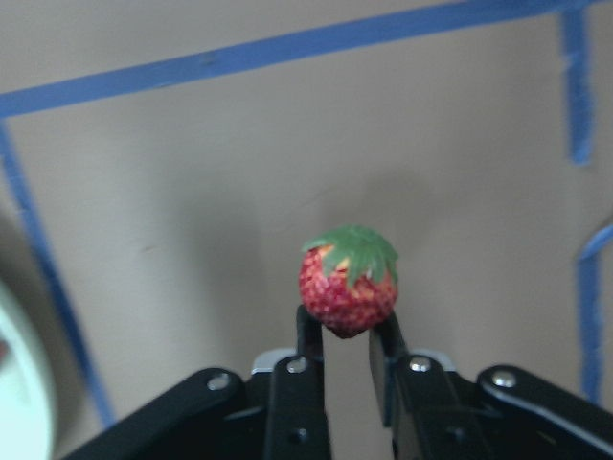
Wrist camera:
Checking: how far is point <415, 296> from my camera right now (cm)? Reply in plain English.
The camera is separated from point <415, 296> by 19.7 centimetres.
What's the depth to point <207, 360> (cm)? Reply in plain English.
The camera sees point <207, 360> at a depth of 21.6 centimetres.
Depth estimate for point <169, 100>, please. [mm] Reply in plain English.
The distance from the camera to point <169, 100> is 182 millimetres.
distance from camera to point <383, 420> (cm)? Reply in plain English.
The camera sees point <383, 420> at a depth of 12.6 centimetres.
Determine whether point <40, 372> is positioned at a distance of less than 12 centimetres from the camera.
No
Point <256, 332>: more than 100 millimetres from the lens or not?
Yes
